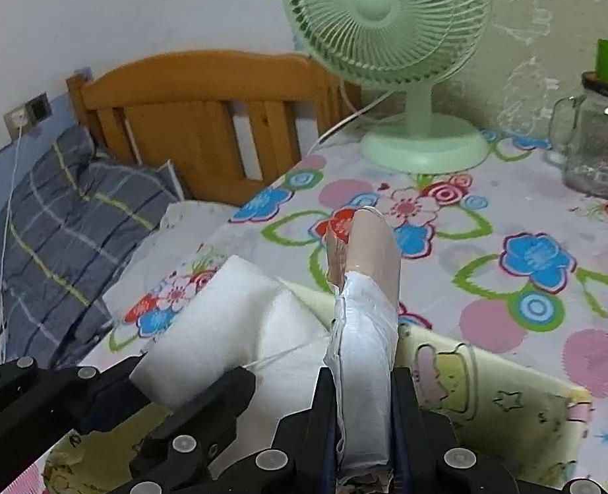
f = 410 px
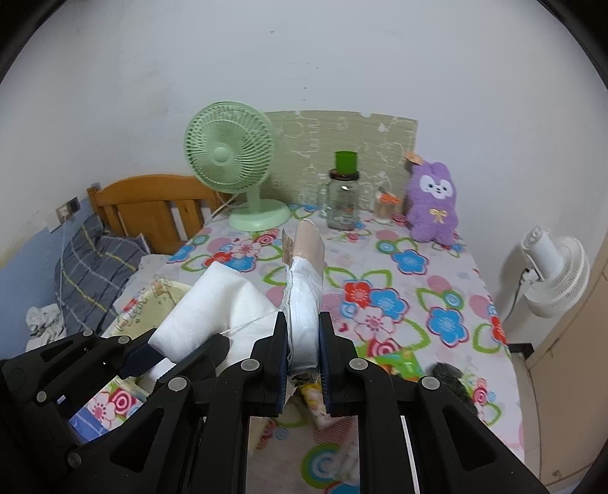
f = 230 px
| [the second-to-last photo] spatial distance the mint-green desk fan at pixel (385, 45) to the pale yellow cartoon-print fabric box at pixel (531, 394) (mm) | 343 |
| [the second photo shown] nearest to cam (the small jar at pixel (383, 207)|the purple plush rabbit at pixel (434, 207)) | purple plush rabbit |
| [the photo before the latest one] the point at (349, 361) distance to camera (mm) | 105 |
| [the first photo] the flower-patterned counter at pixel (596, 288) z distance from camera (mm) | 286 |
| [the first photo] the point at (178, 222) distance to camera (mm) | 681 |
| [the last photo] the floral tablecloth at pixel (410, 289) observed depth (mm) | 392 |
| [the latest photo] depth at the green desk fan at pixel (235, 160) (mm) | 433 |
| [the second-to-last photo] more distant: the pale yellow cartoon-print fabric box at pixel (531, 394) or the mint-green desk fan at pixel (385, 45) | mint-green desk fan |
